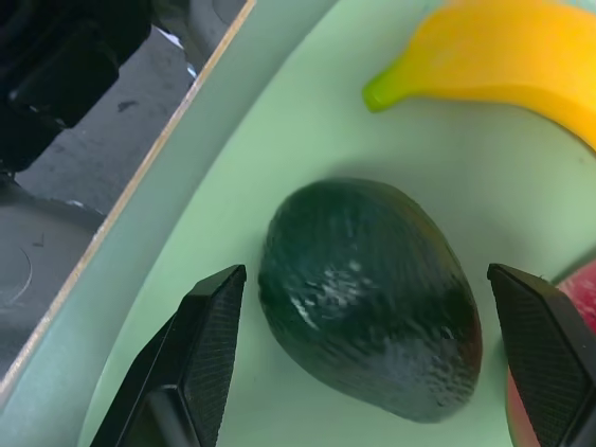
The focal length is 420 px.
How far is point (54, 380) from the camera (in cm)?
13.2
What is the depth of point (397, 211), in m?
0.120
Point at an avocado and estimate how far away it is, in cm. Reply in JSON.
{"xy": [365, 296], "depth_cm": 10.9}
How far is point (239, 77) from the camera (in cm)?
13.9
